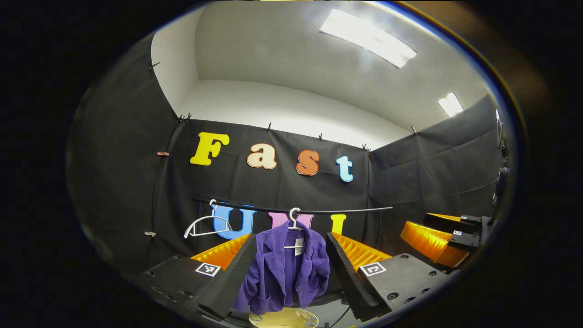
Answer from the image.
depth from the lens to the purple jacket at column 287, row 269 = 456 mm
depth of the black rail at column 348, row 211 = 500 mm
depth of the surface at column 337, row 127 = 2014 mm
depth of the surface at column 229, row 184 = 950 mm
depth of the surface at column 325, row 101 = 2196 mm
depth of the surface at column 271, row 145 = 1166 mm
